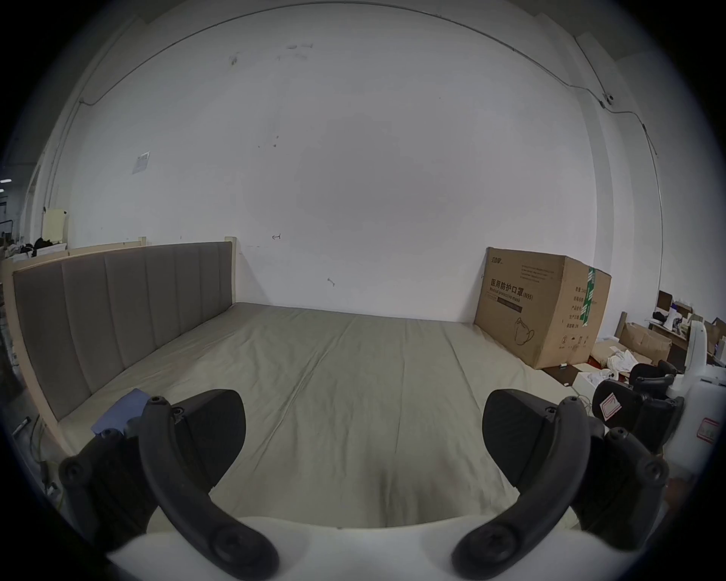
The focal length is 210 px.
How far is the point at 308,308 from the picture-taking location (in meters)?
1.21

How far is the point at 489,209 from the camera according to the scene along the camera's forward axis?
1123 mm

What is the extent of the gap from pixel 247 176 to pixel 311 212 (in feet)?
1.54

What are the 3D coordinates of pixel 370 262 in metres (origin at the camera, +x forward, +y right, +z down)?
(1.168, 0.039, -0.160)

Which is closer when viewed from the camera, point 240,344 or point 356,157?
point 240,344

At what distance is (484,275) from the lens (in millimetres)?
1212

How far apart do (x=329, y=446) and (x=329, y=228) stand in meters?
1.01

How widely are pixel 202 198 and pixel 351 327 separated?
1.21 m

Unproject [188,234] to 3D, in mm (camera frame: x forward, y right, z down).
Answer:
(1064, -1137, -372)

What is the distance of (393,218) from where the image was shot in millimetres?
1120

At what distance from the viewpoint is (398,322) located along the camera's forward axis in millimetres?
1136

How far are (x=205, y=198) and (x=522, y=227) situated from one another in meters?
2.07

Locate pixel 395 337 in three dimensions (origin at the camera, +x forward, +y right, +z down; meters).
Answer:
(0.933, 0.142, 0.206)

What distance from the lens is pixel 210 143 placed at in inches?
37.01

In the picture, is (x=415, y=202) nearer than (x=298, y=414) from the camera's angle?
No

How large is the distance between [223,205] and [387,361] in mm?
1238

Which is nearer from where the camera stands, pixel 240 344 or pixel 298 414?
pixel 298 414

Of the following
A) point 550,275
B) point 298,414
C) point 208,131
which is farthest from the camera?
point 208,131

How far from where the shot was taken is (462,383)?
0.61 m

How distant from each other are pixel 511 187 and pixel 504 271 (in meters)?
0.61

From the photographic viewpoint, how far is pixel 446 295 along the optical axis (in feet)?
4.05

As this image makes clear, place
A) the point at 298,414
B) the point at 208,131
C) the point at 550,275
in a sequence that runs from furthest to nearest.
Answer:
the point at 208,131
the point at 550,275
the point at 298,414

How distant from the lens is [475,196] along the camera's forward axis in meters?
1.10
